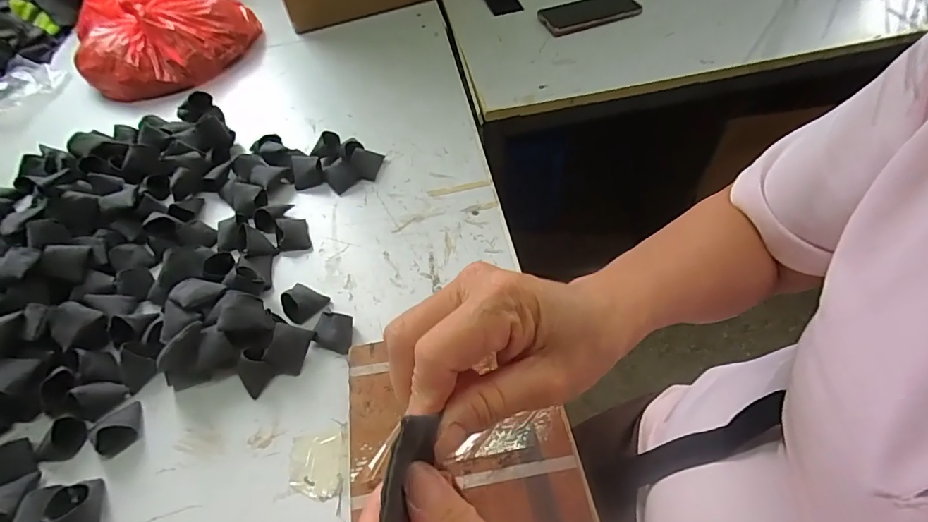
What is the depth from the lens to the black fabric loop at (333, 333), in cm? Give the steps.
Edge pixels: (333, 312), (333, 351)
Actual size across the view ≈ 3.8 cm
Size in pixels = 351 - 312 = 39 px
Focal length ≈ 460 px
Depth = focal length · actual size / size in pixels = 460 · 3.8 / 39 = 44.8 cm
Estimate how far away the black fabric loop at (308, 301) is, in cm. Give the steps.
Edge pixels: (293, 323), (328, 296)
Actual size across the view ≈ 4.5 cm
Size in pixels = √((328 - 293)² + (323 - 296)²) = 44 px
Depth = focal length · actual size / size in pixels = 460 · 4.5 / 44 = 47.0 cm
